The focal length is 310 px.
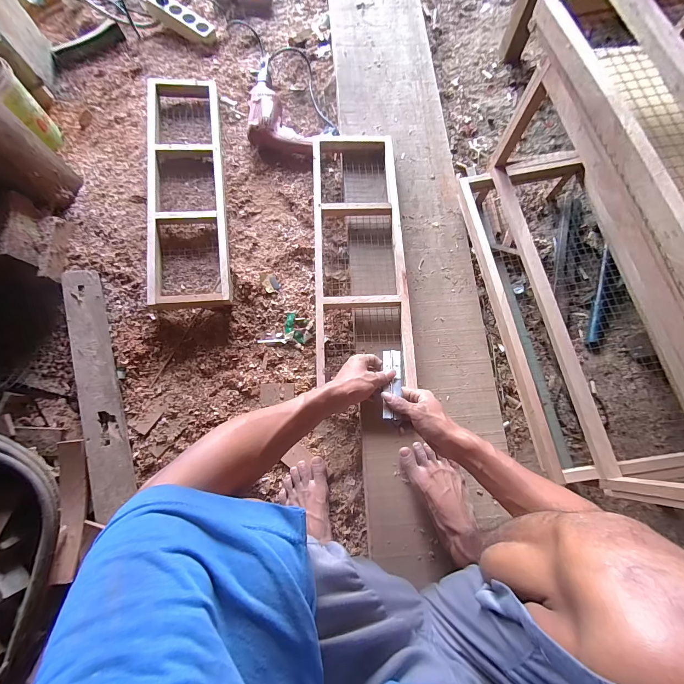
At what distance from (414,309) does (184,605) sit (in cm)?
60.4

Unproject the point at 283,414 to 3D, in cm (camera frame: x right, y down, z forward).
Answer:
(-6.6, 8.1, 35.0)

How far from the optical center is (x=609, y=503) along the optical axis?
1.961 ft

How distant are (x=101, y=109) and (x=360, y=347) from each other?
3.112 ft

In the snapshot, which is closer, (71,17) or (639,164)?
(639,164)

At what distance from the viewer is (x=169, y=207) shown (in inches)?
29.37

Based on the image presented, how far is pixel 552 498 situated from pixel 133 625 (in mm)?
406

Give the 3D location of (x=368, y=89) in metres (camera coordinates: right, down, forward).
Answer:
(0.073, -0.687, 0.863)

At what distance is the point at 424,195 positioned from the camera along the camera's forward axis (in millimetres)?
762

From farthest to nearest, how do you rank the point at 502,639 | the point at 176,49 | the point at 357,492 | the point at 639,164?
the point at 176,49, the point at 357,492, the point at 639,164, the point at 502,639

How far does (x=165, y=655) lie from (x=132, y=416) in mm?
592

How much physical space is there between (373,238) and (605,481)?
61.6cm

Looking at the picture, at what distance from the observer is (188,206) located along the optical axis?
756 mm

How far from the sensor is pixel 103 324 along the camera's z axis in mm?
654

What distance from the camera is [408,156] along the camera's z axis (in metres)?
0.797

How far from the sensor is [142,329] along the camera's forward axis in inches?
26.59

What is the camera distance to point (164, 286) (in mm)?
702

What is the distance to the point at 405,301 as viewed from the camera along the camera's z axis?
64.1 cm

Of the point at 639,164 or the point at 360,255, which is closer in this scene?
the point at 639,164

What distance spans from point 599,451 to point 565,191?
2.242 feet

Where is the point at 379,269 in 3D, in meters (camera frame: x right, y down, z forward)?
(0.084, -0.161, 0.700)

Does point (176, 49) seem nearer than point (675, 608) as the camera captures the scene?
No

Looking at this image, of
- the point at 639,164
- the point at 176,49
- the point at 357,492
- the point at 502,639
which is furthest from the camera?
the point at 176,49
